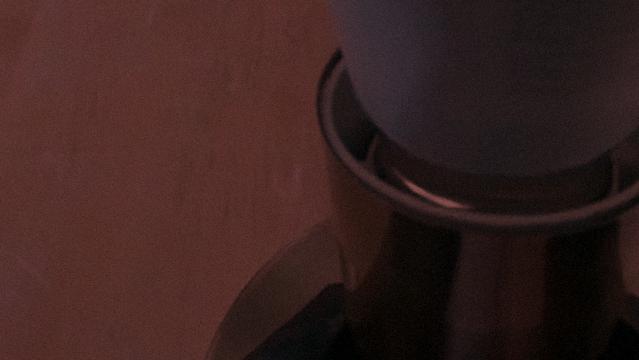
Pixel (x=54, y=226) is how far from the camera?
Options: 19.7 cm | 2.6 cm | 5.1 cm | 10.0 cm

19.7 cm

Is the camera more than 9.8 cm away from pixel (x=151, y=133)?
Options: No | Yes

Yes

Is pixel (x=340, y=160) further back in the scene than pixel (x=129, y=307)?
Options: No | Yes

No

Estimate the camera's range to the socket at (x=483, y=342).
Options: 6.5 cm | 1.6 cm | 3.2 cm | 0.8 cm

6.5 cm

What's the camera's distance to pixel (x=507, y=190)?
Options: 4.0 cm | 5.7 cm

5.7 cm

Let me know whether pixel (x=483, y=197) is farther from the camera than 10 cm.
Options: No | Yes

No

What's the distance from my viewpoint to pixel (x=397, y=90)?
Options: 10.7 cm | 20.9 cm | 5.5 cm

5.5 cm

